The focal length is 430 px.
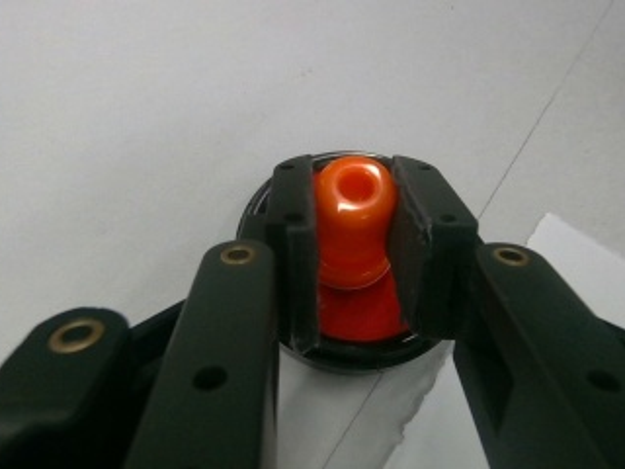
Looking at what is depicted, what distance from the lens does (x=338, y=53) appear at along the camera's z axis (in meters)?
0.178

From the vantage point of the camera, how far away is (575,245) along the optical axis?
138mm

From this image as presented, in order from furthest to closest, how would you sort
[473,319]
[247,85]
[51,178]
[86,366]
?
1. [247,85]
2. [51,178]
3. [473,319]
4. [86,366]

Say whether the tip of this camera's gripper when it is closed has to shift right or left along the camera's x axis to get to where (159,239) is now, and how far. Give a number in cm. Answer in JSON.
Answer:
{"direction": "left", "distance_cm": 5.5}

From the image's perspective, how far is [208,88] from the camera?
0.165 metres

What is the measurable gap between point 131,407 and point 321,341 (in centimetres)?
5.5

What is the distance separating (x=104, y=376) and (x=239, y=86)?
0.443 feet

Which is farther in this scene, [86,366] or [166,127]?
[166,127]

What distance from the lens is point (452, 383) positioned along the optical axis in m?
0.116

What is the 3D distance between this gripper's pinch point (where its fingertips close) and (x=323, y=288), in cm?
2.0

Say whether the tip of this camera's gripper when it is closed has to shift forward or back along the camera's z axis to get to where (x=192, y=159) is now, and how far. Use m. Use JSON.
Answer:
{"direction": "forward", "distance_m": 0.042}

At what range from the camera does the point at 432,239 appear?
3.12 inches

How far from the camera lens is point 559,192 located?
0.148 metres

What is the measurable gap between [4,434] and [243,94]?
0.144 meters

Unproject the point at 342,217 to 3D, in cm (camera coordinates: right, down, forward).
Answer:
(0.7, -0.4, 10.0)

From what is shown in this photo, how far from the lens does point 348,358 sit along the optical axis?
0.107m

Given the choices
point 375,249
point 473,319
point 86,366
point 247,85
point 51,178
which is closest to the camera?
point 86,366

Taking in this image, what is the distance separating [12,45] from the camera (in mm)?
172

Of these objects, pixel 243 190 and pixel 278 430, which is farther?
pixel 243 190

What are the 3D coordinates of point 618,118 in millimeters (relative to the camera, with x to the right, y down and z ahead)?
(123, -47, 166)

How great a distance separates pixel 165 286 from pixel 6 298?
4.5cm

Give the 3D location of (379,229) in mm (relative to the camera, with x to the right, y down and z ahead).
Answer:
(16, -1, 102)

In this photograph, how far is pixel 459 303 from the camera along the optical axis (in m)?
0.082

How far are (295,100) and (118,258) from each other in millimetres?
86

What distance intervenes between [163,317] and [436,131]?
12.4 cm

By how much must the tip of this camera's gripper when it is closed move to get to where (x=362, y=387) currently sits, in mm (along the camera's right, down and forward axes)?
(6, 47, 8)

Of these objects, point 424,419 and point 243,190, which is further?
point 243,190
